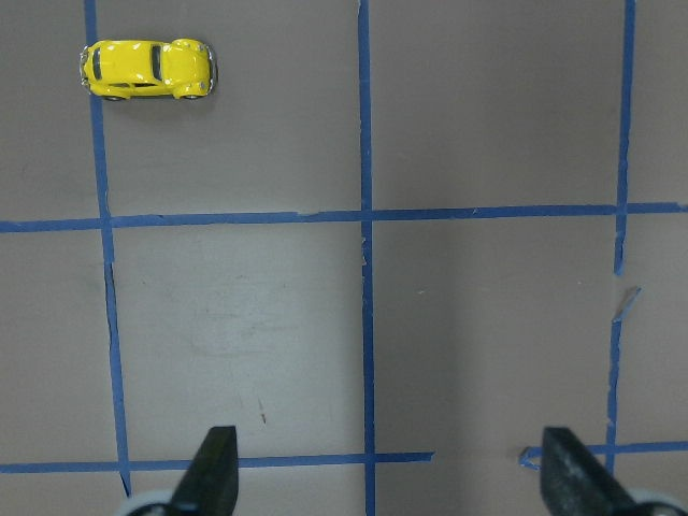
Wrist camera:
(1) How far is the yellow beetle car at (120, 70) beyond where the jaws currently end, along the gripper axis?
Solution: 277 millimeters.
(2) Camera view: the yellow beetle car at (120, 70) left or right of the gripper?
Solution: That's left.
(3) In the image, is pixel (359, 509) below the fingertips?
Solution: Yes.
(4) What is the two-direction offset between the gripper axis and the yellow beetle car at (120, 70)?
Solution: It's 202 millimeters to the left and 188 millimeters up.
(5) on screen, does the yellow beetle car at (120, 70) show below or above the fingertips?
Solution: The yellow beetle car at (120, 70) appears above the fingertips in the image.
